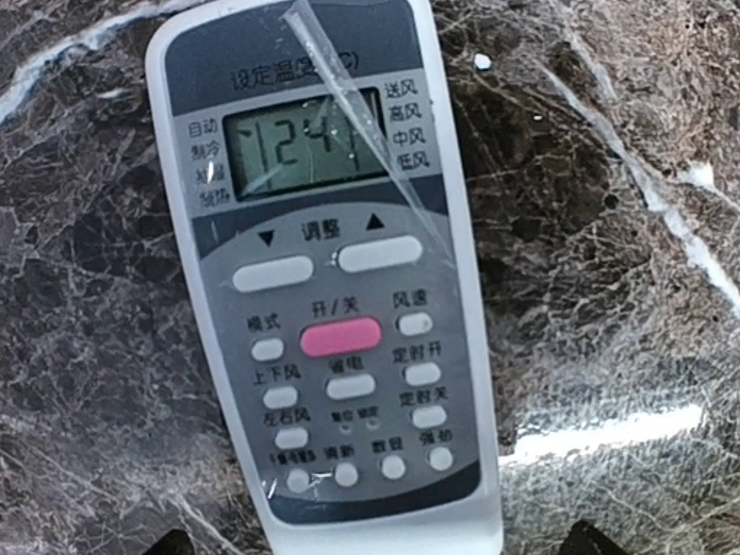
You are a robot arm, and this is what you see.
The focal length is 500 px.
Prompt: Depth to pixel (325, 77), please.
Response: Somewhere near 8.0cm.

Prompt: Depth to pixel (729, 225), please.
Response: Somewhere near 10.3cm.

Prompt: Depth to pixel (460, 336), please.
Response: Somewhere near 9.0cm.

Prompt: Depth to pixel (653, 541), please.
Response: Somewhere near 12.2cm.

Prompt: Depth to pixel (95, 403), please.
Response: Somewhere near 10.9cm.

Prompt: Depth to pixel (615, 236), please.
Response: Somewhere near 10.3cm.

